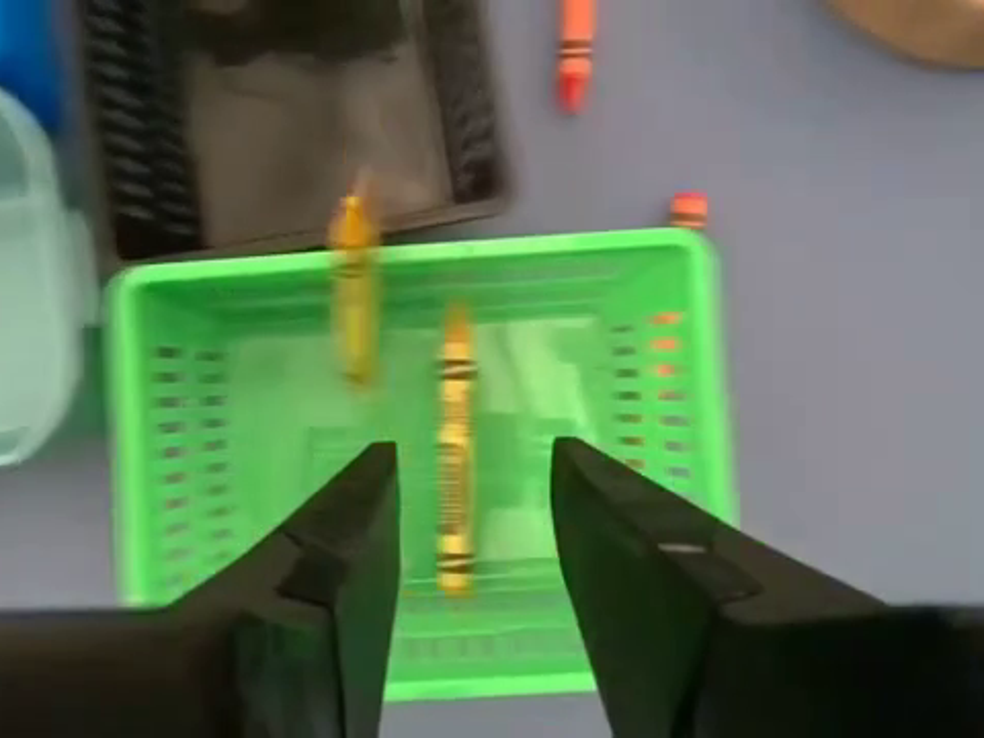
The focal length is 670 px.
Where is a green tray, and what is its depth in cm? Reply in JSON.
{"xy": [146, 429], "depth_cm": 17.0}
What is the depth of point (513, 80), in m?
0.23
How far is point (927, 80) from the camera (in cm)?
22.5
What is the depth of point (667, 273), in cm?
17.7
